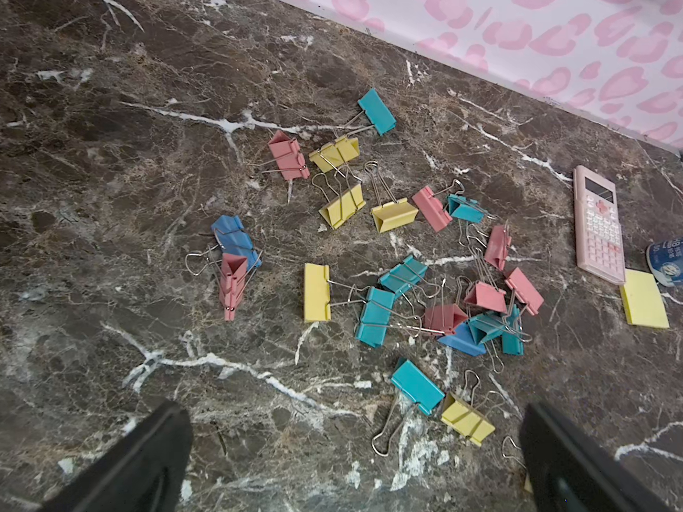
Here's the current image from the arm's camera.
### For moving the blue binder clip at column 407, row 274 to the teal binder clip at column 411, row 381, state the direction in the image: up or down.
Down.

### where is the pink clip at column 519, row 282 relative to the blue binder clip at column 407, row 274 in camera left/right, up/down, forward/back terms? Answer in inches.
Right by 5.7 inches, down by 0.7 inches and forward by 1.9 inches.

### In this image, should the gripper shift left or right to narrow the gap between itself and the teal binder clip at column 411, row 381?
Right.

